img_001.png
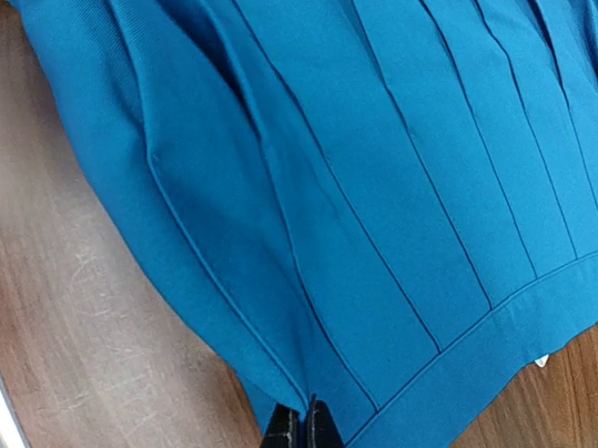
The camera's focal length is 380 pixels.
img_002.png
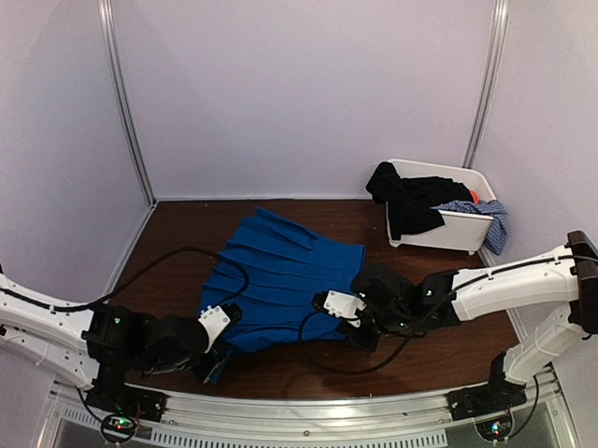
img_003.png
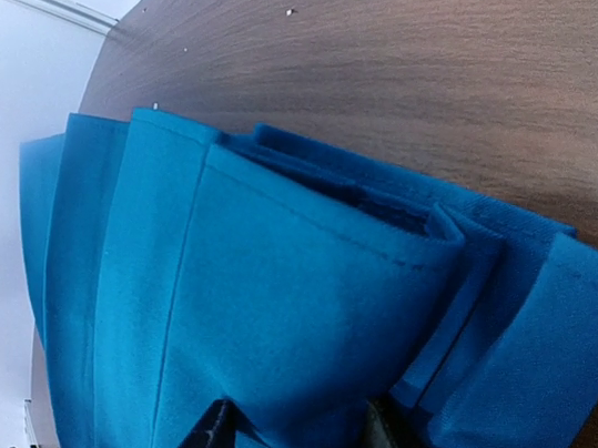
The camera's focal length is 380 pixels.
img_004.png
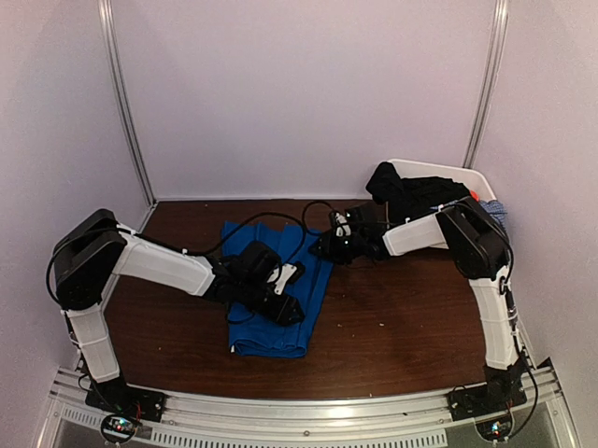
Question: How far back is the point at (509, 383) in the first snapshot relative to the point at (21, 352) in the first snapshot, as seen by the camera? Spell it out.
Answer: Four centimetres.

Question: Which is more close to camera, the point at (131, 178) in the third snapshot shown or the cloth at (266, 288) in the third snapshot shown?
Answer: The cloth at (266, 288) in the third snapshot shown.

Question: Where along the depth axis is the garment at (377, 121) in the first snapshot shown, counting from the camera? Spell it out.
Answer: Eighteen centimetres.

